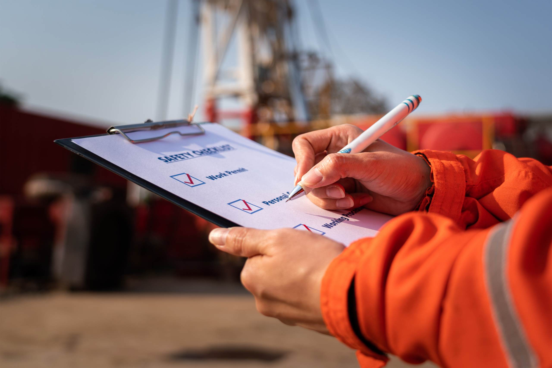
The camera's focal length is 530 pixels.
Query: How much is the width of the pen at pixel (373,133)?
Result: 13mm
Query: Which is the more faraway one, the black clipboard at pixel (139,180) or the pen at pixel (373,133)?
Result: The pen
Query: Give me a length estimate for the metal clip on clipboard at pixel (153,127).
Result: 96mm
